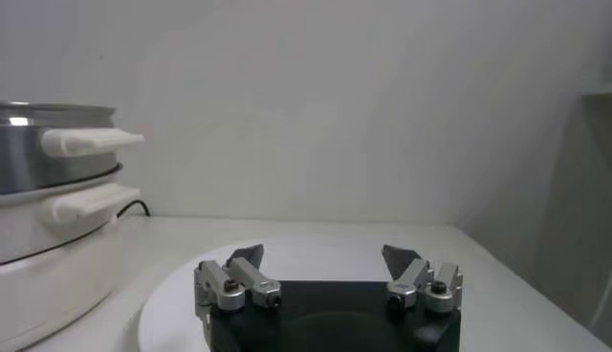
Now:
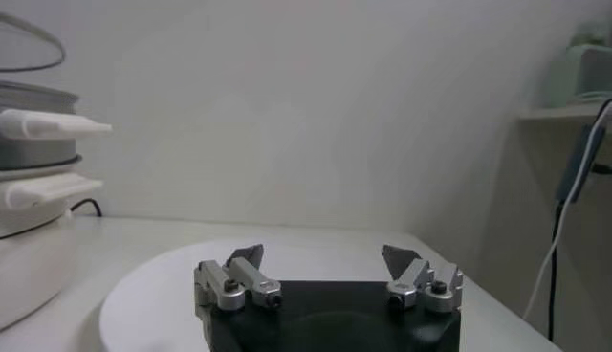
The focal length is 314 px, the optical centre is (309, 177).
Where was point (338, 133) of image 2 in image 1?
[374, 124]
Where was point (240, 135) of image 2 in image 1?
[273, 132]
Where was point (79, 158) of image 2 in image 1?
[120, 167]
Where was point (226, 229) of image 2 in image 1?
[263, 226]
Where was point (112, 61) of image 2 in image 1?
[149, 68]
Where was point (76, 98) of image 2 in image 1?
[111, 110]
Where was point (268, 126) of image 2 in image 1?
[300, 122]
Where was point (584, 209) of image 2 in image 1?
out of view
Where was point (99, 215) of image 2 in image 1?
[148, 215]
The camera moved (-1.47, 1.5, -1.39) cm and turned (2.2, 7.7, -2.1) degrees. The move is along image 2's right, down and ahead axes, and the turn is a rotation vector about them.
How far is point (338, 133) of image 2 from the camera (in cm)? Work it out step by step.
Match in image 1: (374, 124)
Lens distortion: small
Without the rotation = (374, 124) rotated by (-2.2, -7.7, 2.1) degrees = (332, 139)
Shift in x = 332 - 338 = -6 px, too small to triangulate
Depth by eye ~ 64.1 cm
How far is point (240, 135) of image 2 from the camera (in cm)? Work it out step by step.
Match in image 1: (273, 132)
Lens distortion: small
Without the rotation = (273, 132) rotated by (-2.2, -7.7, 2.1) degrees = (231, 141)
Shift in x = 231 - 240 = -9 px, too small to triangulate
Depth by eye ~ 62.7 cm
